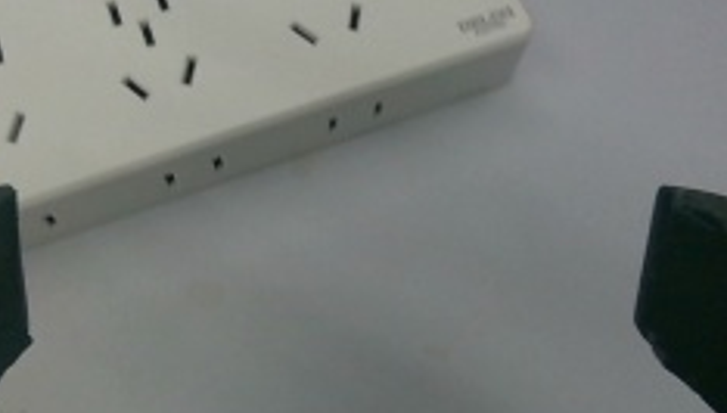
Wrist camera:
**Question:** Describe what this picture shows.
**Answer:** A white power strip with slots on its top and side lies on a plain greyish surface, with two dark gripper fingers at the left and right edges of the view.

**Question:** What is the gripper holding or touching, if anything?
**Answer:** Nothing that can be seen

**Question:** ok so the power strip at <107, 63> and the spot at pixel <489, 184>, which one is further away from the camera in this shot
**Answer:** The spot at pixel <489, 184>

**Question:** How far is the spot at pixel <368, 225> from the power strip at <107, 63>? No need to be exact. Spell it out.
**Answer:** Eight centimetres

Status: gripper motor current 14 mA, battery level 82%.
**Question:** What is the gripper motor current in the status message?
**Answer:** The gripper motor current is 14 mA.

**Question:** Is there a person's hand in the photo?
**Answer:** No, there is no hand in view.

